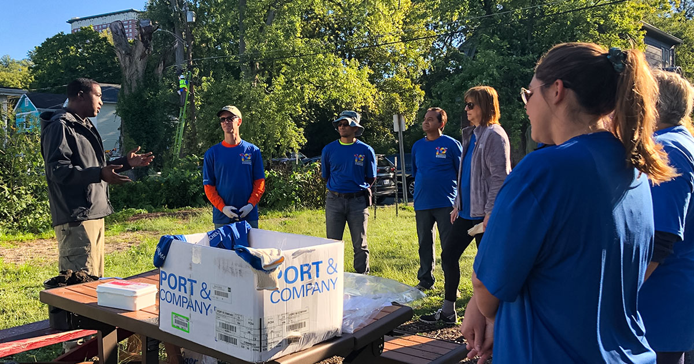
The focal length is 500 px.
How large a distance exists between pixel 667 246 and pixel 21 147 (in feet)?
37.7

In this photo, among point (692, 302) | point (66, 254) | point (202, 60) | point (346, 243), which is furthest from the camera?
point (202, 60)

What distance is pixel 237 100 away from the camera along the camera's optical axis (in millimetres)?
18984

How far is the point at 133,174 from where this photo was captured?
66.3 ft

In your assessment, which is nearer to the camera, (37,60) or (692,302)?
(692,302)

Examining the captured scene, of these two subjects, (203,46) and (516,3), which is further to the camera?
(203,46)

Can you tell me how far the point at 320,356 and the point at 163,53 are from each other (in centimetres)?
3405

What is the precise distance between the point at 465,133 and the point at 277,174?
9.96m

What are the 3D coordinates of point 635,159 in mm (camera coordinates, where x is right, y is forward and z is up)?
(759, 1325, 59)

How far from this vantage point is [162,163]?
2555 centimetres

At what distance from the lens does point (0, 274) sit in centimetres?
668

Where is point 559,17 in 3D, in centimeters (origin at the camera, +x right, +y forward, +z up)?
(973, 2303, 756)

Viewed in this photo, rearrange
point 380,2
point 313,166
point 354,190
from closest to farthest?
1. point 354,190
2. point 313,166
3. point 380,2

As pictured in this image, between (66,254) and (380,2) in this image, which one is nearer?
(66,254)

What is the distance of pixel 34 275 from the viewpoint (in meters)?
6.64

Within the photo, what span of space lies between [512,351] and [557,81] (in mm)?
739

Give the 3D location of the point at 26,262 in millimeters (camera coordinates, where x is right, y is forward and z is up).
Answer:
(-4756, 7477, -1190)

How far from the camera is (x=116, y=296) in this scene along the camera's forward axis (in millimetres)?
2625

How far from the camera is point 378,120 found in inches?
1116

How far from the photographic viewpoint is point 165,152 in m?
26.2

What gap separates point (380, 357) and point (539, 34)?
24072 mm

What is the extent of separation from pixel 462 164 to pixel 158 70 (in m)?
28.3

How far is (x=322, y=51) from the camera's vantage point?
19047 mm
